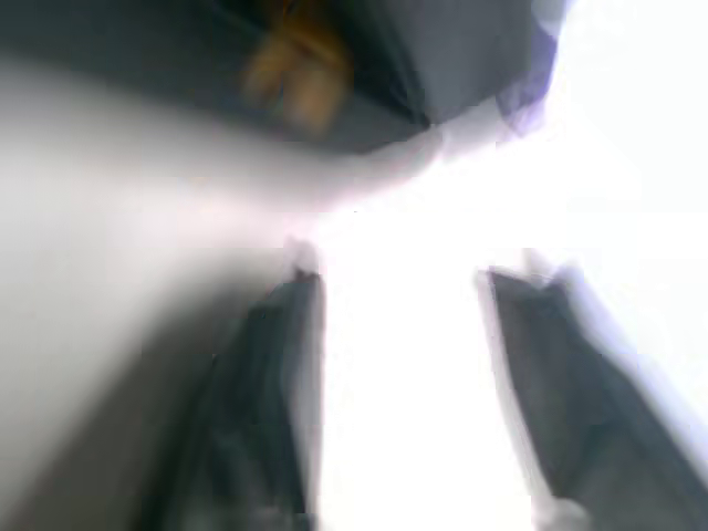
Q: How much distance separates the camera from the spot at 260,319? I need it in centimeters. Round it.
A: 7cm
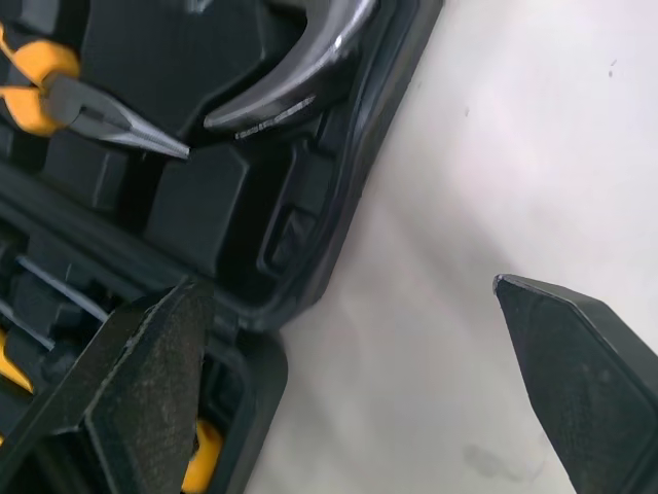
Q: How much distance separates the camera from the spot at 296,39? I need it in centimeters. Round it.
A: 11cm
